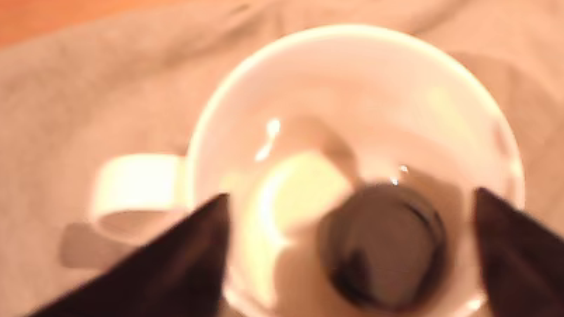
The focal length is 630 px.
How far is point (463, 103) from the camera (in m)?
0.165
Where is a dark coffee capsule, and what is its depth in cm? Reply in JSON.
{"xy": [383, 240], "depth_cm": 17.7}
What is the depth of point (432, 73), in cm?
16.9
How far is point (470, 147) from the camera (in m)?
0.162
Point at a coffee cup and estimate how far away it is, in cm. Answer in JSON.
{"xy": [340, 107], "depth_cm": 18.4}
